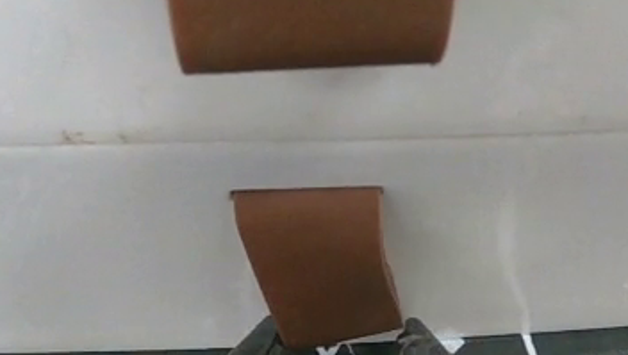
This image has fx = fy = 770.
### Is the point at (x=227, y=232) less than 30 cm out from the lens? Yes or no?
yes

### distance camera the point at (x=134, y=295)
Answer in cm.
Approximately 13.4 cm.

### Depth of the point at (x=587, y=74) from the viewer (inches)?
Depth: 3.7 in.

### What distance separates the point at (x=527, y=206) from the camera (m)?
0.115 m from the camera.

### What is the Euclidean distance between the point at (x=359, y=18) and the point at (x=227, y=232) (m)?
Around 0.050 m.

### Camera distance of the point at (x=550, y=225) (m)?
It's 0.120 m away.

